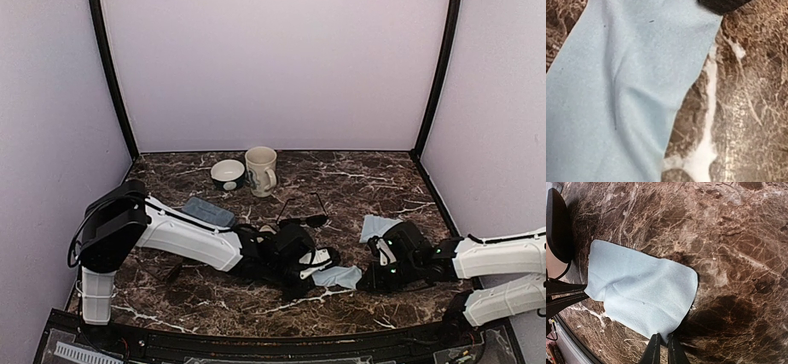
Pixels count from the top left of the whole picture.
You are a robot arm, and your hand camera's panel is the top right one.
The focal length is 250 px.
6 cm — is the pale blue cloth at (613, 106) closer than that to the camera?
No
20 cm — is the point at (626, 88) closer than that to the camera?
Yes
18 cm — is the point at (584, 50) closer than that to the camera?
Yes
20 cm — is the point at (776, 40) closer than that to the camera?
Yes
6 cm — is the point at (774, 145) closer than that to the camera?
No
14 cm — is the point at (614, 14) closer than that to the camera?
Yes
